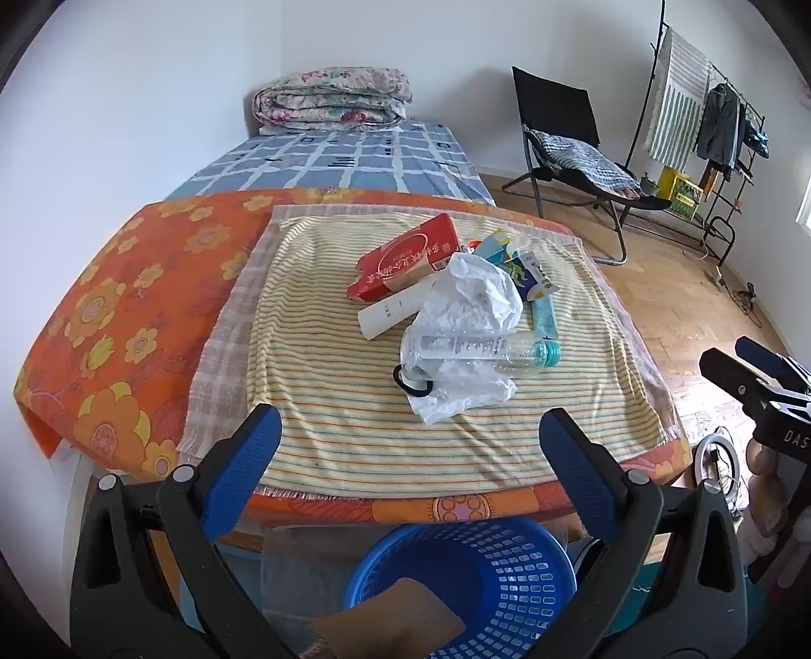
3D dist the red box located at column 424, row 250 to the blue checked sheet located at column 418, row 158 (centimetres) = 75.6
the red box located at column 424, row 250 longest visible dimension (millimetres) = 152
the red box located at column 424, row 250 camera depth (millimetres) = 360
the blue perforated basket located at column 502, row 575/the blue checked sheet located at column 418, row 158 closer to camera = blue perforated basket
